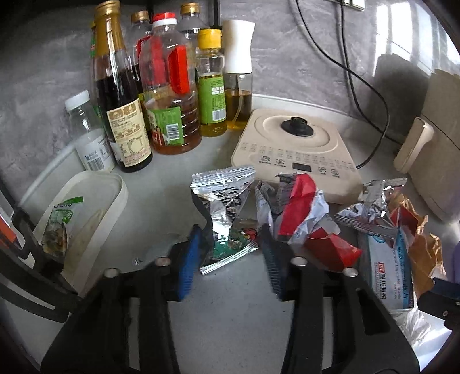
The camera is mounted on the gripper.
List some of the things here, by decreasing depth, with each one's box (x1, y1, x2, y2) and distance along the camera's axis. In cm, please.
1. beige induction cooker: [231, 109, 362, 204]; 23.6 cm
2. white-capped clear bottle: [222, 20, 255, 130]; 20.4 cm
3. white-capped clear bottle: [65, 90, 115, 172]; 19.1 cm
4. plastic bottle with red cap: [139, 12, 201, 154]; 18.0 cm
5. white plastic tray: [34, 171, 128, 295]; 17.7 cm
6. dark soy sauce bottle: [95, 0, 152, 172]; 16.6 cm
7. silver foil snack wrapper: [334, 177, 407, 239]; 12.9 cm
8. silver foil snack wrapper: [190, 166, 256, 275]; 12.2 cm
9. crumpled red wrapper: [278, 174, 317, 236]; 12.0 cm
10. crumpled red wrapper: [305, 228, 362, 272]; 11.9 cm

